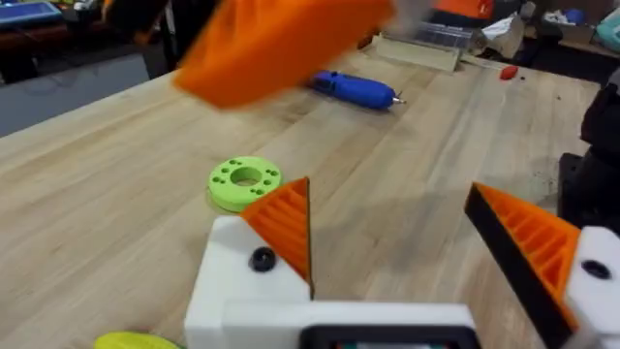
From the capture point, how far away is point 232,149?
0.51 meters

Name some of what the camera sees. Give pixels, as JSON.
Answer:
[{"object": "orange wedge", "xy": [282, 225]}]

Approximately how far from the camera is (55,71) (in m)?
1.34

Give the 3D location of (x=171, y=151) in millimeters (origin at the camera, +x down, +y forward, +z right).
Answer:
(-37, 500, -192)

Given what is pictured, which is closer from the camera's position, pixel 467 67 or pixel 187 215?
pixel 187 215

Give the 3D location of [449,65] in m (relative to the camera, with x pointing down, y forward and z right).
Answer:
(-0.254, 0.797, 0.322)

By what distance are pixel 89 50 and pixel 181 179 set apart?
1281 mm

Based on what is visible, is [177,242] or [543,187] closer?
[177,242]

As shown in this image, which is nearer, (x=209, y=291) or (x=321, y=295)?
(x=209, y=291)

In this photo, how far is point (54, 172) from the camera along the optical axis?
45.2cm

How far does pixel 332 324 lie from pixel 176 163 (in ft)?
1.36

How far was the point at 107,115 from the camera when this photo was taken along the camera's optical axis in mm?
570

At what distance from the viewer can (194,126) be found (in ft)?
1.83

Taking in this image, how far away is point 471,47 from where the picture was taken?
2.913 feet

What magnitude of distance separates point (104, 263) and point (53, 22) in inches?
52.07

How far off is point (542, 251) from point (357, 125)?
18.50 inches

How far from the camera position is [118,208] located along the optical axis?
1.330 ft

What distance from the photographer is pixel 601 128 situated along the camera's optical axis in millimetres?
358
